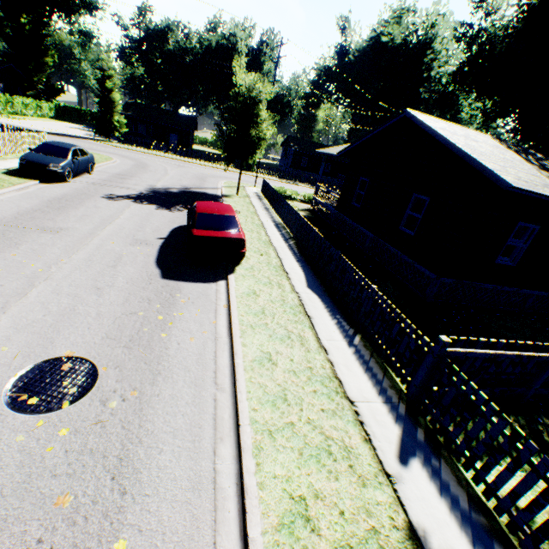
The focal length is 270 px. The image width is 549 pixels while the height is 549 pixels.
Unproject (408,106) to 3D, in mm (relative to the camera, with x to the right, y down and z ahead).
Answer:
(30582, -38203, 62531)

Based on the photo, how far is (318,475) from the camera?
3.80 m

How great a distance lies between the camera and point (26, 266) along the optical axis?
688 centimetres

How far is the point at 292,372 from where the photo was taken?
5.45 meters

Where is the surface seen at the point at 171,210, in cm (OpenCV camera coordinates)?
(-525, -325, 1395)

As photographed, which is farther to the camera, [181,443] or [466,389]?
[466,389]

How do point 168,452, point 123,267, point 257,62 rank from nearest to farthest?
1. point 168,452
2. point 123,267
3. point 257,62

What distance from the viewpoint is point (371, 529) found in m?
3.37

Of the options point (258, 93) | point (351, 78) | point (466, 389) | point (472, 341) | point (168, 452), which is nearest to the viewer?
point (168, 452)

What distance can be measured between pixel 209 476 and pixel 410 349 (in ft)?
14.5

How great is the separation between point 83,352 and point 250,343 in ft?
10.1

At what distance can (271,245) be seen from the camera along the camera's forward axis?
12148mm

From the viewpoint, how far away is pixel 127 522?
301 cm

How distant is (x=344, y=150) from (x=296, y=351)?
1544cm

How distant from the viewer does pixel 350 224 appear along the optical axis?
16.9 m

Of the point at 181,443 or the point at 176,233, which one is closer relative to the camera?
the point at 181,443

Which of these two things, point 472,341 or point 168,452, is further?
point 472,341

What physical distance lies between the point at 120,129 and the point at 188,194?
25.3m

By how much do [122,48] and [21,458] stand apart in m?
82.1

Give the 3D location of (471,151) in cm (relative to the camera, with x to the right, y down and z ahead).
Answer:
(662, -414, 923)

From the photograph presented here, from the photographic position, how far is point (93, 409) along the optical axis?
404 cm

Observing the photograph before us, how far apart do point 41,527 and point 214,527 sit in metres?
1.76

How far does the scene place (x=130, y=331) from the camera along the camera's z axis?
5.64 meters
